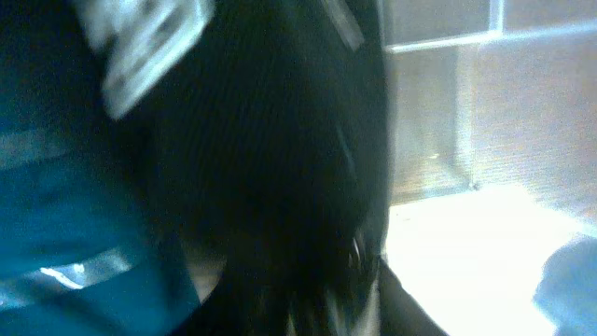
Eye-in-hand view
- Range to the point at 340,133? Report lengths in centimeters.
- The distance from the camera to the point at 340,133 is 18.7 centimeters.
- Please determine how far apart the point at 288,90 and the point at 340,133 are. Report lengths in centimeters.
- In the real scene, the point at 288,90 and the point at 340,133 are separated by 4.1 centimeters, point to point.
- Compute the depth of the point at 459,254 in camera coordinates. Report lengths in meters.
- In camera coordinates, the point at 459,254 has a depth of 0.229 meters.
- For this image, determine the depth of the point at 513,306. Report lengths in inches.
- From the viewpoint of this photo, the point at 513,306 is 9.7 inches away.
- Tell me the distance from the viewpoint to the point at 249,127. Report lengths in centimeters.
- Seen from the camera, the point at 249,127 lies at a depth of 17.9 centimeters.
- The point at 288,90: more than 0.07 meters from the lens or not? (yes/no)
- Yes
